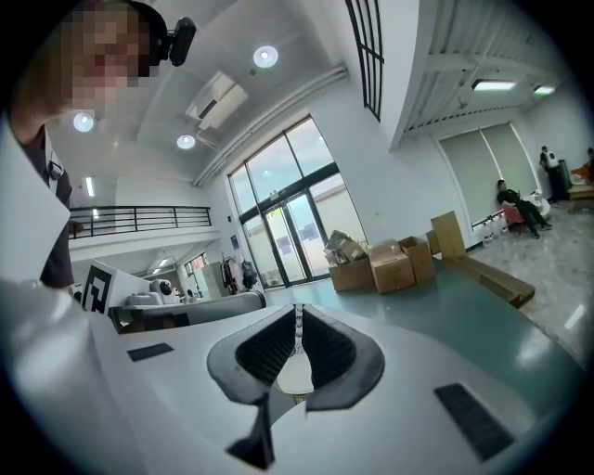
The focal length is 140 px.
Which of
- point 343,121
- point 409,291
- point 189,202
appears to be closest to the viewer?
point 409,291

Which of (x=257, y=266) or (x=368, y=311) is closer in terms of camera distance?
(x=368, y=311)

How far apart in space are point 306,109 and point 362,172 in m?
2.40

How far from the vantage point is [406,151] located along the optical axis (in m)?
2.24

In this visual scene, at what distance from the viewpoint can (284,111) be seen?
3.17 m

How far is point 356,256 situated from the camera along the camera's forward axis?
243.3cm

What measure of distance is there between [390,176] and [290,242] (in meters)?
2.93

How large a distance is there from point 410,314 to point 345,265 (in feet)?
4.58

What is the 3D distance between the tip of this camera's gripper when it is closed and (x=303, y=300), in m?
2.97

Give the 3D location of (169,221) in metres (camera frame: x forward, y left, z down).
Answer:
(3.458, 3.967, -0.478)

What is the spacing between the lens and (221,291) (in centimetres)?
432.1

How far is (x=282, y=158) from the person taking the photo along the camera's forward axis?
3796 mm

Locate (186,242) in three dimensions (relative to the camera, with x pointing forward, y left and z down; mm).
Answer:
(3610, 3369, 181)

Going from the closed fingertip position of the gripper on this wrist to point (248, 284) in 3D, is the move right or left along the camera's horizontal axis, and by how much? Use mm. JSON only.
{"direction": "left", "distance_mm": 1325}

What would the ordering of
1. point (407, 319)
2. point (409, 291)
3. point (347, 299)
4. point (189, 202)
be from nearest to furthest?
point (407, 319) < point (409, 291) < point (347, 299) < point (189, 202)

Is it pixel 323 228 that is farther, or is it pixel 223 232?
pixel 223 232

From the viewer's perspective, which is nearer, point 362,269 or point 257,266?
point 362,269

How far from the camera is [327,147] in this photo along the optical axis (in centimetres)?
322.5

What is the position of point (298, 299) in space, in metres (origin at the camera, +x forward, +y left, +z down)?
(2.925, -0.027, 1.374)

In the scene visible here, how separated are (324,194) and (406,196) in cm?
188.9

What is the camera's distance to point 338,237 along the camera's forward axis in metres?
2.76

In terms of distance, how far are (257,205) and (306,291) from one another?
9.549 feet

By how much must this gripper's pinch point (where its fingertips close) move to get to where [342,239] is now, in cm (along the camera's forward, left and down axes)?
(259.7, -89.5, 1.0)

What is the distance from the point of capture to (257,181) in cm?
423.8

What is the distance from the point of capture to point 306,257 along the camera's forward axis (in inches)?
148.06

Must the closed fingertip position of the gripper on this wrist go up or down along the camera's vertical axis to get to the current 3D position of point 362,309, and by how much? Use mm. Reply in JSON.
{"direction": "down", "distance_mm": 961}

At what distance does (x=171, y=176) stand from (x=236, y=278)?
418.6cm
